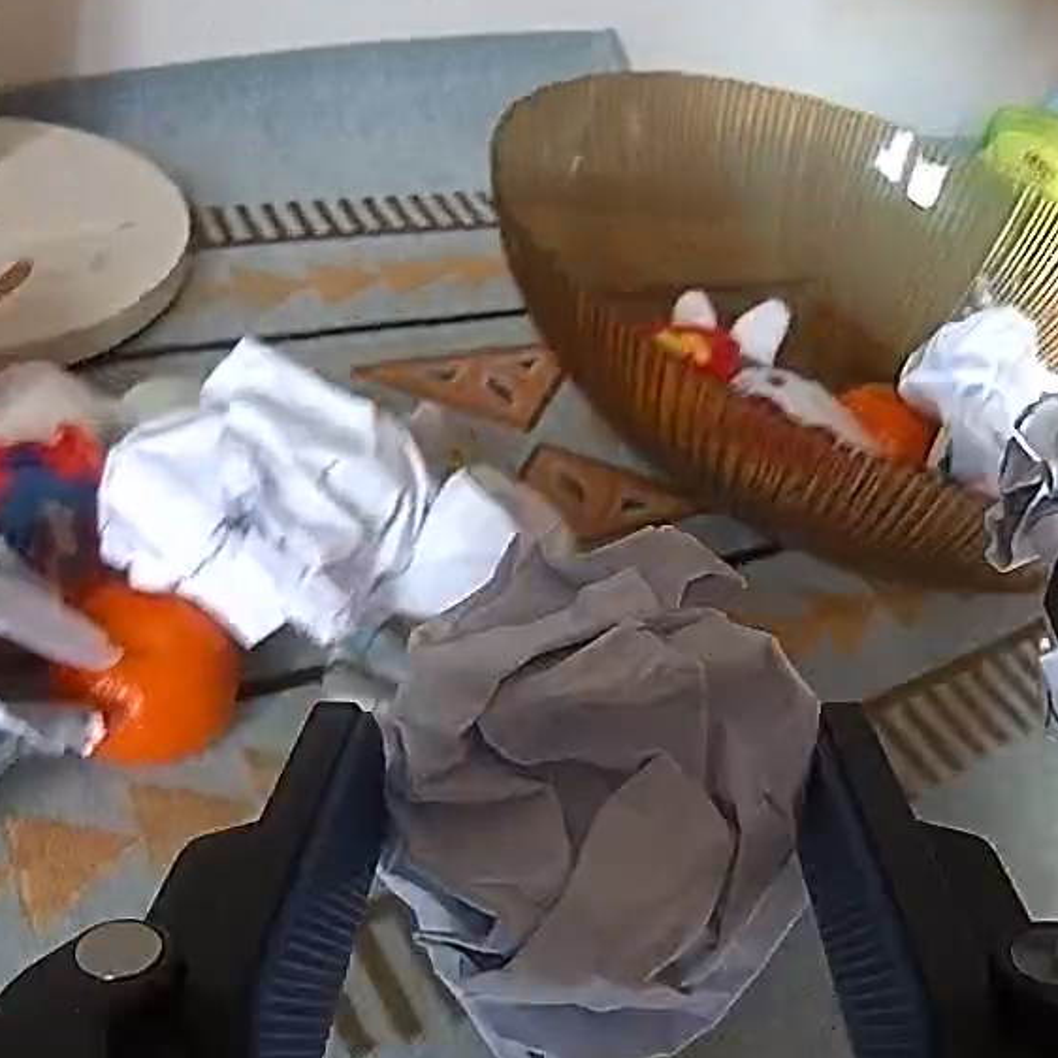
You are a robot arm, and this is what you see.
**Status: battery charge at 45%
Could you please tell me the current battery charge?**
The battery charge is at 45%.

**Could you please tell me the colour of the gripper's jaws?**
Black

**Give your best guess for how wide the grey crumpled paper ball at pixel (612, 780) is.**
48 millimetres

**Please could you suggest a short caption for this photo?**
Tidying up with a robot gripper

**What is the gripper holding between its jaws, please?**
A crumpled ball of paper

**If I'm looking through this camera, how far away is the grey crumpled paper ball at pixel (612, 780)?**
111 millimetres

